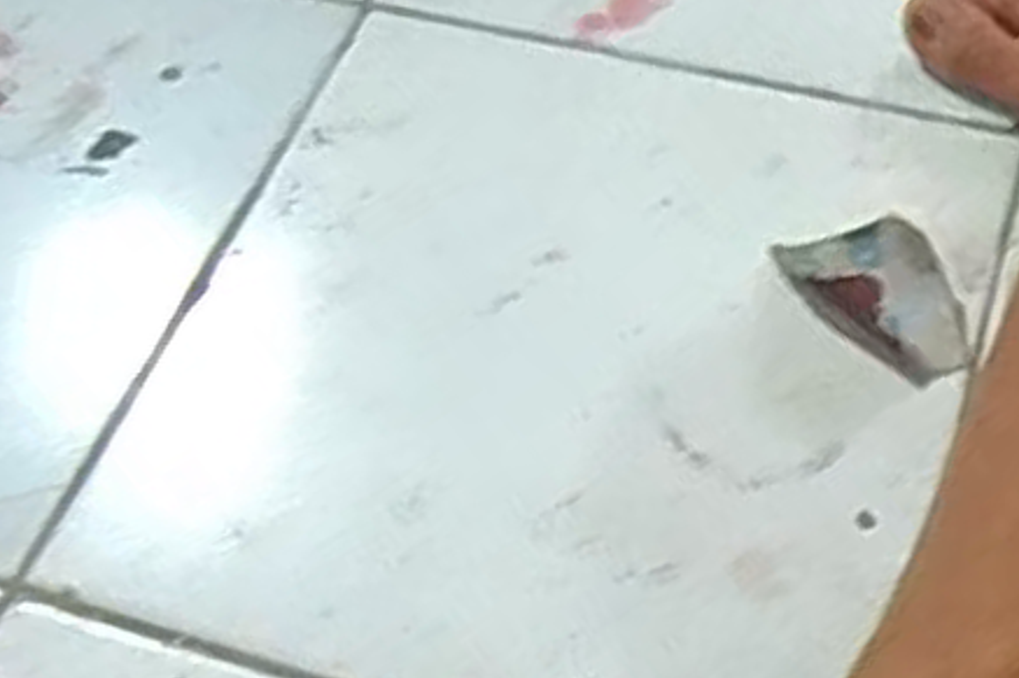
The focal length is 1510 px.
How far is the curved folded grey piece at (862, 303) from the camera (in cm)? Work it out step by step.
Endpoints: (849, 228), (922, 387)
Real span ≈ 6.5 cm
Span in pixels = sqrt((922 - 849)^2 + (387 - 228)^2) = 175 px
Distance from the camera = focal length * real span / span in pixels = 1510 * 6.5 / 175 = 56.1 cm
